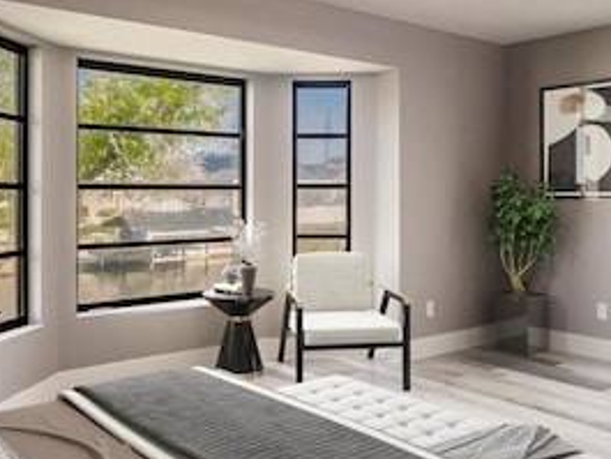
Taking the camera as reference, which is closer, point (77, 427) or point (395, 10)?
point (77, 427)

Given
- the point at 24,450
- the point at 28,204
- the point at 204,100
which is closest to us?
the point at 24,450

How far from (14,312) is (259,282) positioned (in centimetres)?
191

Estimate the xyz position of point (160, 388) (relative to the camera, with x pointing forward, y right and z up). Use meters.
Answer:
(2.56, -0.55, -0.59)

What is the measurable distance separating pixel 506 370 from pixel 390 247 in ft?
4.02

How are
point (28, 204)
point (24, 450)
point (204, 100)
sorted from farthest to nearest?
1. point (204, 100)
2. point (28, 204)
3. point (24, 450)

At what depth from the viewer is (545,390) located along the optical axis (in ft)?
14.8

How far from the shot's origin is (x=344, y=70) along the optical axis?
17.2ft

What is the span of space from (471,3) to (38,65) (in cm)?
295

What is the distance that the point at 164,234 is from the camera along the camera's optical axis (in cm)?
499

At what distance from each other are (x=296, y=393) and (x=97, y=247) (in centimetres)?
226

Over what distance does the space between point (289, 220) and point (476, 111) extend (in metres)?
1.87

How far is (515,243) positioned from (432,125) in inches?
47.6

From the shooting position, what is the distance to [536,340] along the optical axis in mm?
5728

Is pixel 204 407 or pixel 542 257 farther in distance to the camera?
pixel 542 257

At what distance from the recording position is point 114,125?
4676 mm

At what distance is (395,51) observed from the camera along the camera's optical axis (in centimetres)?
515

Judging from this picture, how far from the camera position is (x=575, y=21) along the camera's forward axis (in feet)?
17.0

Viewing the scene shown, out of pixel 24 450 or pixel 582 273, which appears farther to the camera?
pixel 582 273

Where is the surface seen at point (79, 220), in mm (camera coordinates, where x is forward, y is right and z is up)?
(4534, -1541, 70)

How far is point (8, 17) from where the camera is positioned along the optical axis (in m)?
3.53

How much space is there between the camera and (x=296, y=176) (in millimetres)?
5528

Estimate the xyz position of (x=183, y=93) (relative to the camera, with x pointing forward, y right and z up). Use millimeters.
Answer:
(5033, -932, 1038)
